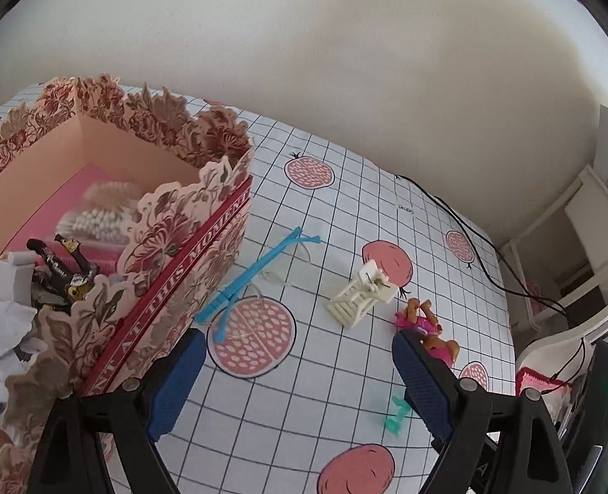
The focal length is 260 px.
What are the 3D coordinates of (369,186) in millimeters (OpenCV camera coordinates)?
(97, -89, 364)

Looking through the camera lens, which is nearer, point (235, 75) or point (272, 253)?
point (272, 253)

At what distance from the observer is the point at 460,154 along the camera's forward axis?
398 mm

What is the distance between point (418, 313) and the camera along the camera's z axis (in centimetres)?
25.7

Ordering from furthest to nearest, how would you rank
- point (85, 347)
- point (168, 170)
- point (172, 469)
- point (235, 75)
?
point (235, 75)
point (168, 170)
point (172, 469)
point (85, 347)

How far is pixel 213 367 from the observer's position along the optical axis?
6.63 inches

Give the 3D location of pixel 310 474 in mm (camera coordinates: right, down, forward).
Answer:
(7, 176, 142)

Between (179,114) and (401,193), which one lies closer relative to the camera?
(179,114)

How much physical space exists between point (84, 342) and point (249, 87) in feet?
1.427

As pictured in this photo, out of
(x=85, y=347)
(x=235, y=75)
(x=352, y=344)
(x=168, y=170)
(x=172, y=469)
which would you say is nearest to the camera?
(x=85, y=347)

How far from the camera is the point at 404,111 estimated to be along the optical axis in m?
0.368

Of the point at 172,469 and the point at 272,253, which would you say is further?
the point at 272,253

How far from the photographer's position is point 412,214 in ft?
1.203

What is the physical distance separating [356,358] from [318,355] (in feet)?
0.123

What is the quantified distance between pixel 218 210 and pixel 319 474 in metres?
0.208

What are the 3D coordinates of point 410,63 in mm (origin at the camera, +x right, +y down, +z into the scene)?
(167, -287, 301)

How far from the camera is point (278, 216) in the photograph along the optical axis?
270 mm

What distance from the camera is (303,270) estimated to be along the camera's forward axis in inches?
9.56

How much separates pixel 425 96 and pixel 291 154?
248mm

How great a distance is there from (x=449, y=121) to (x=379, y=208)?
22.6cm

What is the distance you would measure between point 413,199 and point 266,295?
302mm

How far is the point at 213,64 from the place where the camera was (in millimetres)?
342

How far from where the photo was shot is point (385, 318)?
0.245m
